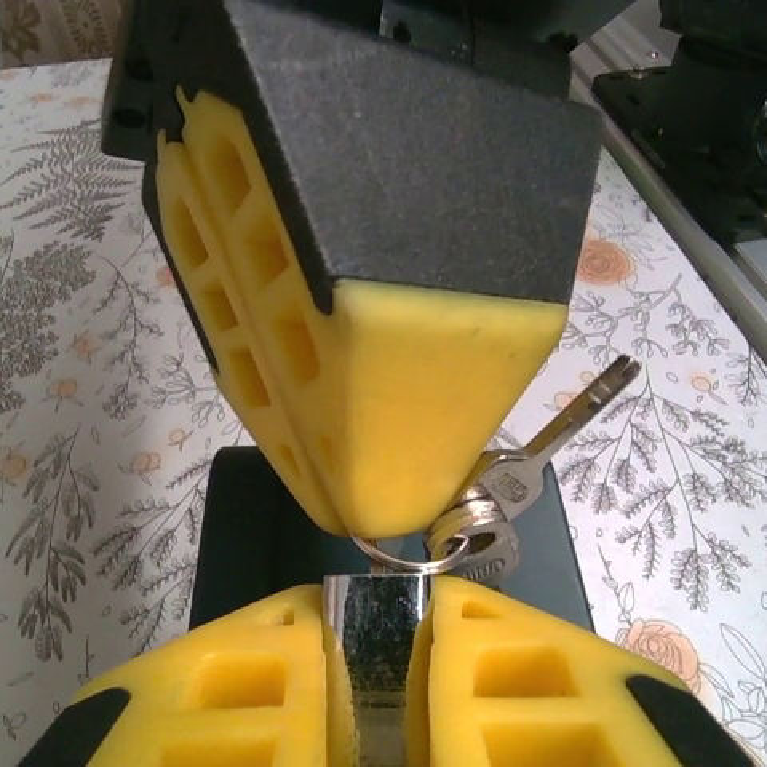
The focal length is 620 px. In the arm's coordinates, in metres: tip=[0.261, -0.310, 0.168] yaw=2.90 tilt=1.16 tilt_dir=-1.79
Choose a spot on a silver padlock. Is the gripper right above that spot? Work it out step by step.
Silver padlock: pixel (376, 627)
Spot straight below the gripper: (375, 612)
Error right in the picture: about 0.002 m
Error up in the picture: about -0.007 m
Picture right, in the arm's axes = (cos(yaw), sin(yaw)) = (cos(2.90), sin(2.90)) = (-0.971, 0.239)
Picture up, in the arm's axes = (-sin(yaw), cos(yaw)) = (-0.239, -0.971)
Move = error right * picture right + error up * picture up = 0.002 * (-0.971, 0.239) + (-0.007) * (-0.239, -0.971) = (0.000, 0.007) m
New position = tip + move = (0.261, -0.310) + (0.000, 0.007) = (0.261, -0.303) m
Distance to move = sqrt(0.000^2 + 0.007^2) = 0.007 m
Lined up (within 0.02 m)? 0.007 < 0.02, so yes
